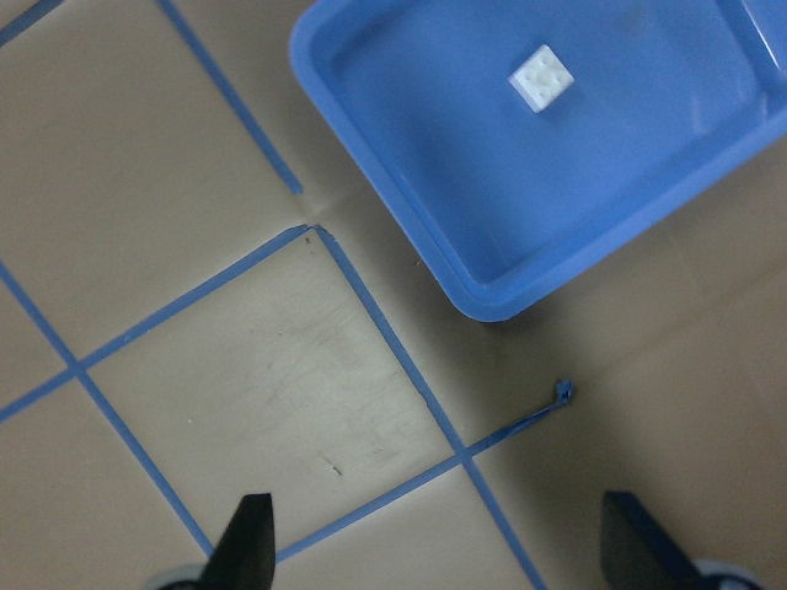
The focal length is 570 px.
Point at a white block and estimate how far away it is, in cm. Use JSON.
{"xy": [542, 79], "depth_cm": 43.4}
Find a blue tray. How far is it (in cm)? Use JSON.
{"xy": [512, 197], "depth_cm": 45.9}
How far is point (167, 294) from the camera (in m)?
0.486
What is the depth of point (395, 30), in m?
0.434
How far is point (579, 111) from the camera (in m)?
0.447
